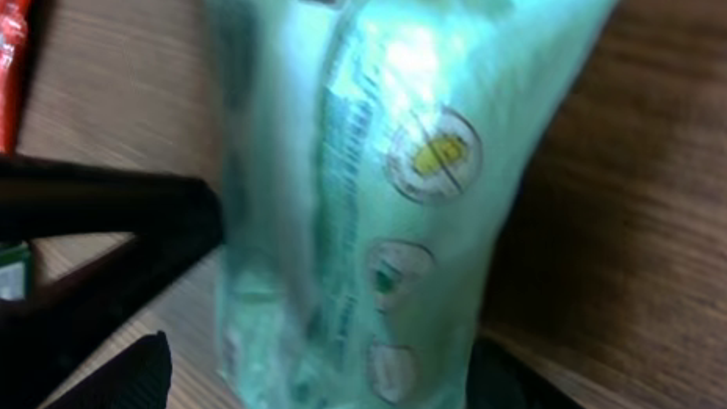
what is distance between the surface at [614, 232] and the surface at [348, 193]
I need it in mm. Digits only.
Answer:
49
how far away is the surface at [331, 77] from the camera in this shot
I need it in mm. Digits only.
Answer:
70
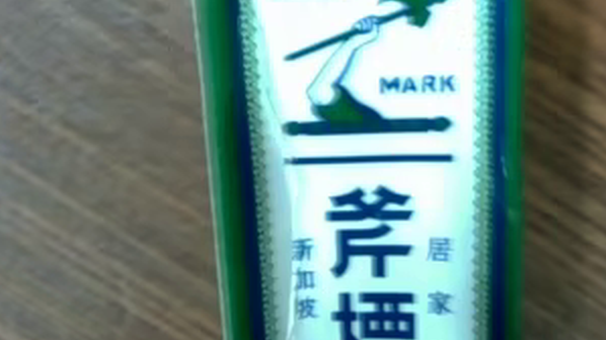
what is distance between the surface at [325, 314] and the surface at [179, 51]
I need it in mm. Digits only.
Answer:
42
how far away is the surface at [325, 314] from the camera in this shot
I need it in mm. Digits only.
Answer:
72
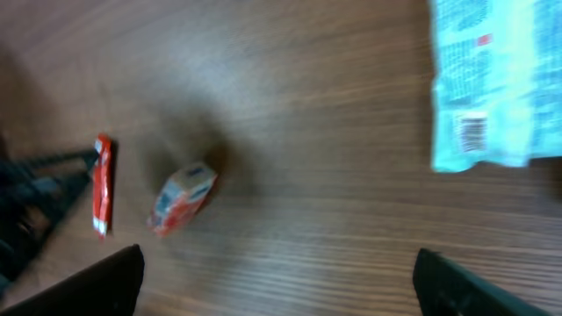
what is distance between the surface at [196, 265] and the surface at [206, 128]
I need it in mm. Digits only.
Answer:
173
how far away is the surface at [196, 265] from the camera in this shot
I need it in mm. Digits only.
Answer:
350
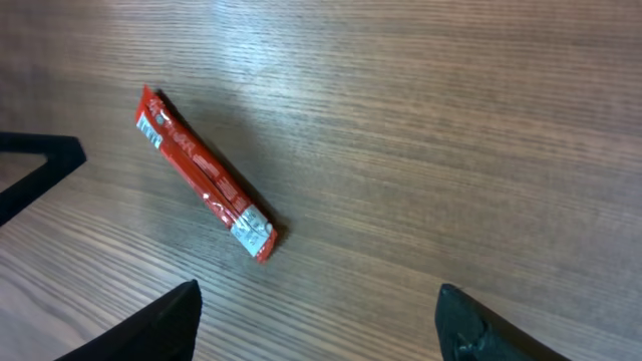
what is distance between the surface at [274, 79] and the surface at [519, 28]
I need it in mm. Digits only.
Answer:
139
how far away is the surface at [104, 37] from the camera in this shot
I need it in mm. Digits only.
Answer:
261
